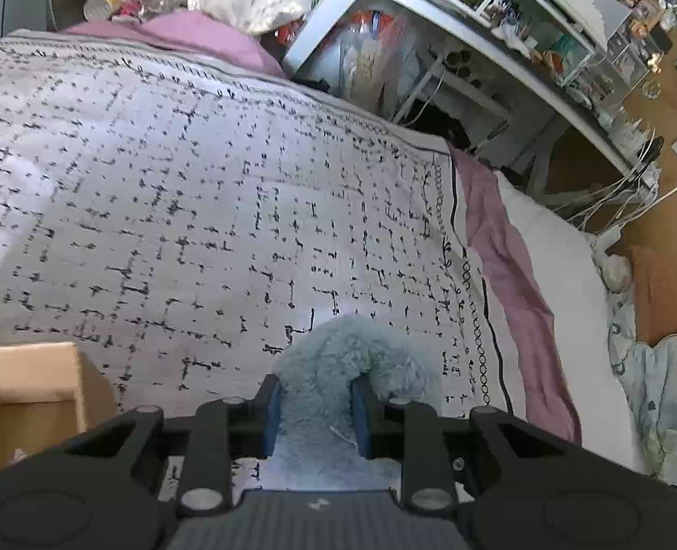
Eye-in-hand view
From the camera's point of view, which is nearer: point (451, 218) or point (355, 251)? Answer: point (355, 251)
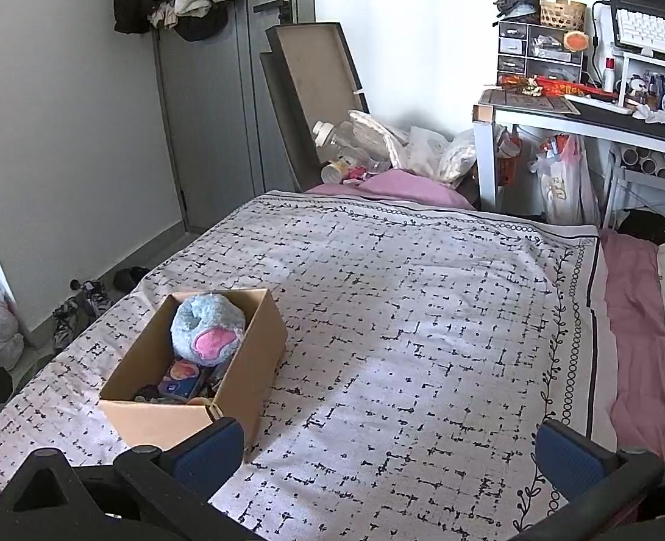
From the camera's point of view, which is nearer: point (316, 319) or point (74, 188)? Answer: point (316, 319)
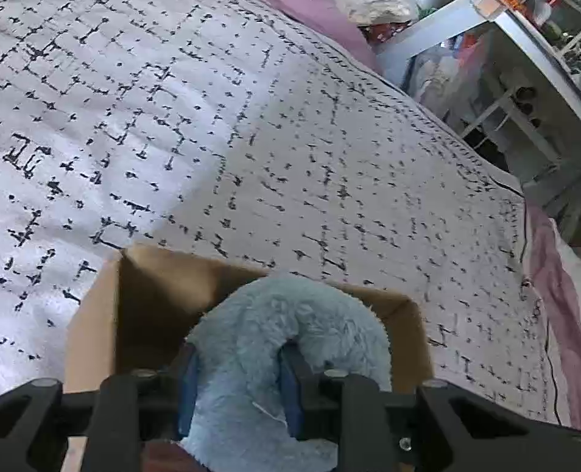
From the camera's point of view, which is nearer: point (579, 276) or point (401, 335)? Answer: point (401, 335)
